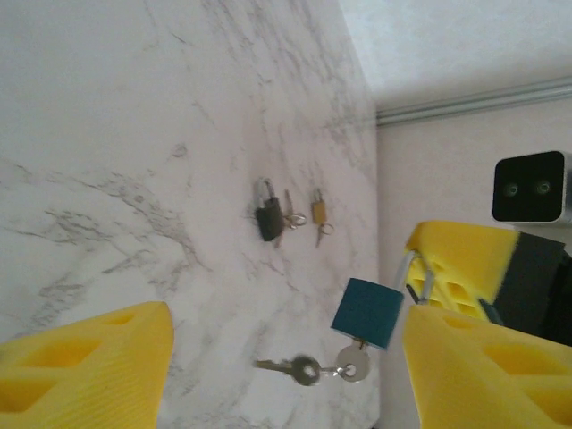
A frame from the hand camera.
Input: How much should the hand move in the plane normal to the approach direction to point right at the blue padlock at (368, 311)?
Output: right by 1.3 inches, down by 1.4 inches
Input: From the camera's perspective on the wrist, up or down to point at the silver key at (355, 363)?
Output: down
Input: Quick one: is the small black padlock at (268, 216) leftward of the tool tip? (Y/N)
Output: Y
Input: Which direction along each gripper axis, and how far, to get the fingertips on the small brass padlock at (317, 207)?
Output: right by 1.3 inches, down by 4.9 inches, forward by 11.5 inches
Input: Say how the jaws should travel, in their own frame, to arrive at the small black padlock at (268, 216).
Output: left by 0.7 inches, down by 2.8 inches, forward by 7.0 inches
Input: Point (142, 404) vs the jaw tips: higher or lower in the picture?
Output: lower
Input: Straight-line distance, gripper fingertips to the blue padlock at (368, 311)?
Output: 2.5 inches
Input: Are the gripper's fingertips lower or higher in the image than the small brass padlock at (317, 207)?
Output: lower
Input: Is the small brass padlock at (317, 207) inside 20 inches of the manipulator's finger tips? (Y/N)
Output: Y
